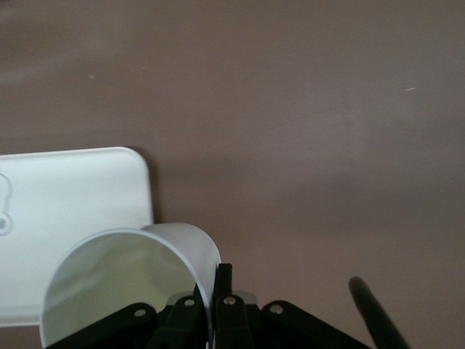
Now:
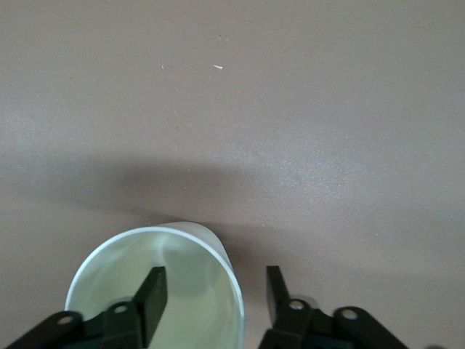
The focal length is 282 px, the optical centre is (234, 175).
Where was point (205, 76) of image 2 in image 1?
[405, 97]
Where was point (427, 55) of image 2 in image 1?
out of view
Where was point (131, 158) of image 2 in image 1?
[374, 156]
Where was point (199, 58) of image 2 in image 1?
[399, 88]
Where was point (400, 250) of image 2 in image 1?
out of view
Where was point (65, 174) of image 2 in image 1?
[339, 175]
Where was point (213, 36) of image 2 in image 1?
[404, 72]
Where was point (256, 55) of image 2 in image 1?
[432, 75]
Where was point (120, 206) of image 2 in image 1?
[376, 184]
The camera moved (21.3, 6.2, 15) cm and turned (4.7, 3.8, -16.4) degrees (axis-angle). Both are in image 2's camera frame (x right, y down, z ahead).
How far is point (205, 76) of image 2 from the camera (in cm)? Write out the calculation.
In image 1: (405, 97)
Lens distortion: small
Corrected for the turn = (405, 97) rotated by (-4.7, -3.8, 16.4) degrees = (390, 169)
Parallax in x = 390 − 205 = 185 px
Pixels from centre = 390 − 234 = 156 px
Depth = (focal length × move right − pixels from centre × move ahead) / parallax = (282 × 21.3 − 156 × 15) / 185 = (6006.6 − 2340) / 185 = 3666.6 / 185 = 19.8 cm
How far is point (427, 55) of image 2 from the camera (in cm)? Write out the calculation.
In image 1: out of view, so can't triangulate
Depth ≈ 19.7 cm
